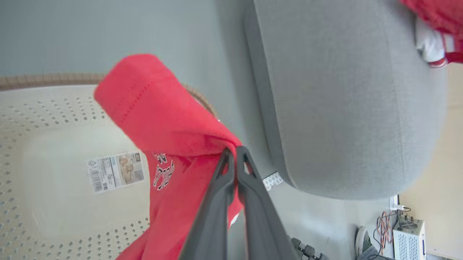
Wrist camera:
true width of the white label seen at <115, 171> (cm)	5.8
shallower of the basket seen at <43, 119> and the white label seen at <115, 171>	basket
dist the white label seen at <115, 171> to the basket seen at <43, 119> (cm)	12.7
